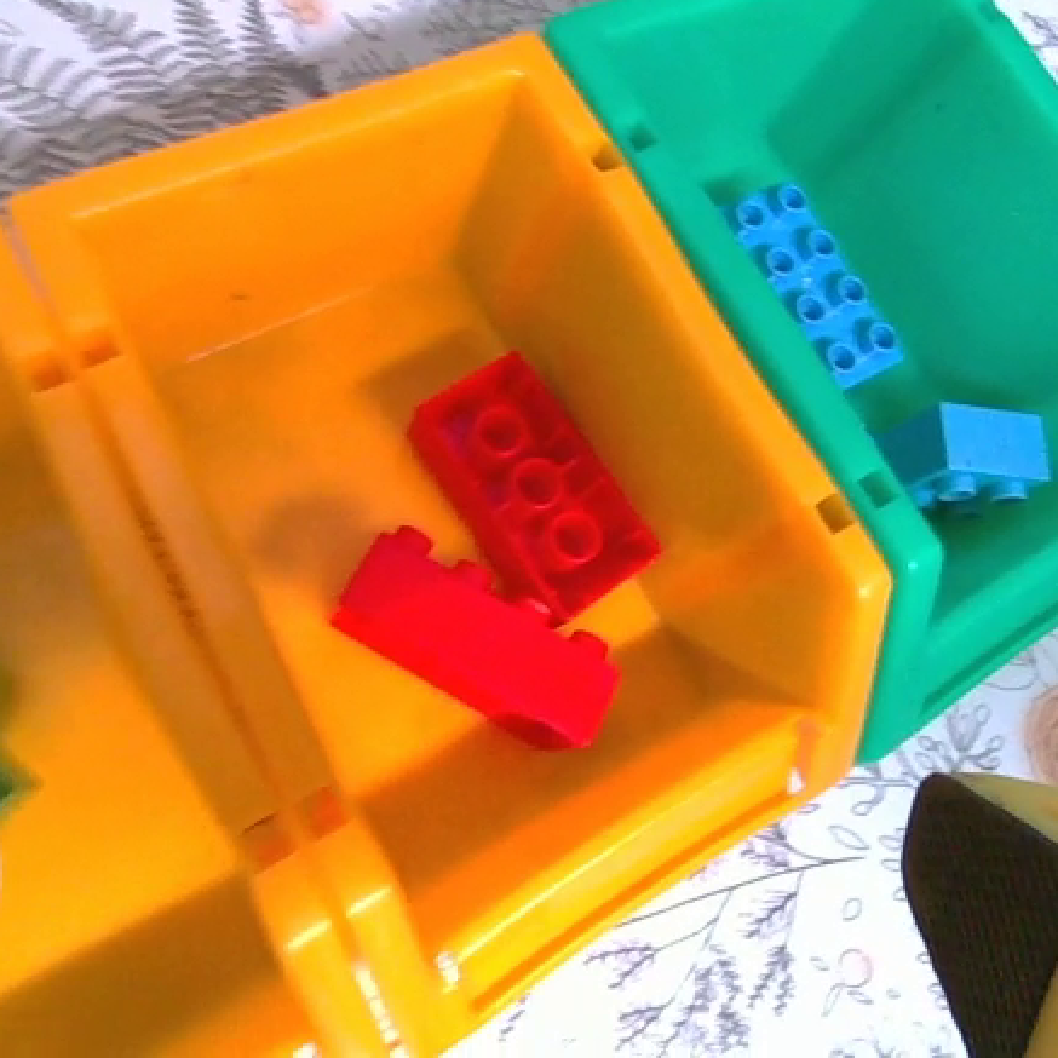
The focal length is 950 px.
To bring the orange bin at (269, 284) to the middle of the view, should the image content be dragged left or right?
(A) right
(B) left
(A)
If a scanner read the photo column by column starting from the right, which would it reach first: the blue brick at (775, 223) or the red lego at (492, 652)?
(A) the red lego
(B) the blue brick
(B)
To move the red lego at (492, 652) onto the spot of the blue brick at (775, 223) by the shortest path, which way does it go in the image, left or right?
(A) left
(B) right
(B)
